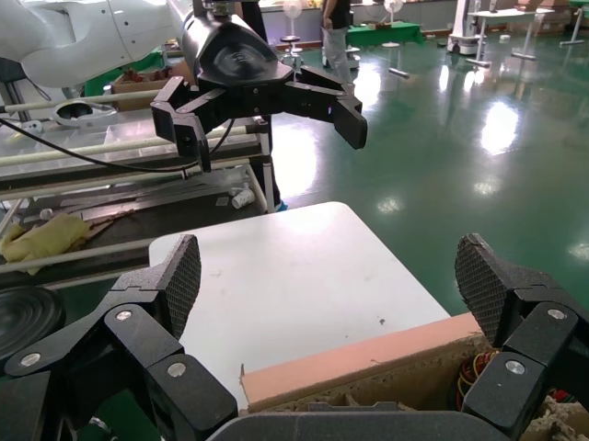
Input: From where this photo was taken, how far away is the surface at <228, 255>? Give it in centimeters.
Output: 100.2 cm.
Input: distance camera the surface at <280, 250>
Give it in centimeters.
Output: 101.4 cm.
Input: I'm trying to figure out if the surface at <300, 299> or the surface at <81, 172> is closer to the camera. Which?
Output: The surface at <300, 299>.
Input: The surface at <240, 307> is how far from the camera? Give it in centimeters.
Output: 85.2 cm.
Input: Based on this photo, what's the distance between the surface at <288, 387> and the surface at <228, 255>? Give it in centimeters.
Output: 62.3 cm.
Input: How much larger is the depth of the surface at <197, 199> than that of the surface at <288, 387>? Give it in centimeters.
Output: 141.3 cm.
